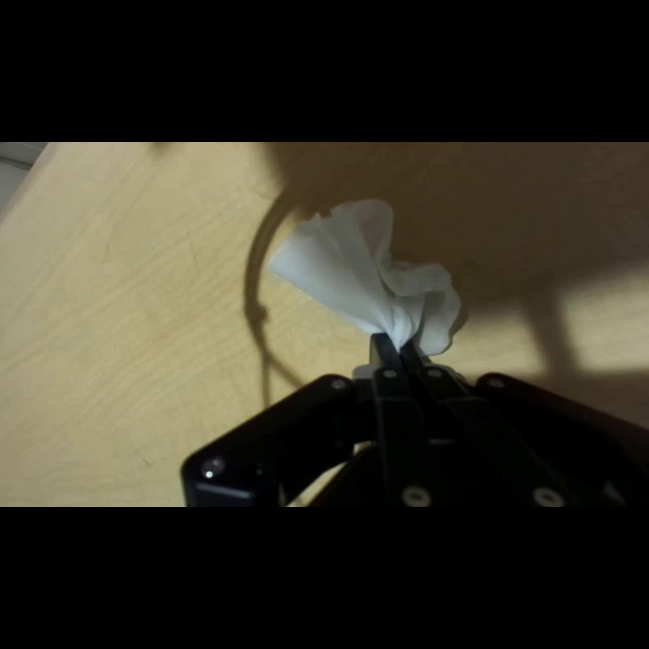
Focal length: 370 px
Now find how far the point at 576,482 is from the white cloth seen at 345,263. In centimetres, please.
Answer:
about 10.7 cm
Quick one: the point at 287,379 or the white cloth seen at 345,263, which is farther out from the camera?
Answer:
the point at 287,379
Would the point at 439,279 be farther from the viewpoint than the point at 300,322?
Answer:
nope
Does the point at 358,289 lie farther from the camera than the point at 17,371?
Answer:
nope
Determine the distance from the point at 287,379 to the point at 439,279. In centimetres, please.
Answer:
about 9.9 cm
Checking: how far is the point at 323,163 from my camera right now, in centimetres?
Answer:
about 18.7 cm
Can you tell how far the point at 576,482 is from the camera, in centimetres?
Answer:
about 8.3 cm
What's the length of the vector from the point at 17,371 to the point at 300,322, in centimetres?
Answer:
about 33.1 cm
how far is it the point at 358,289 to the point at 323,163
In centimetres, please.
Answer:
about 7.5 cm
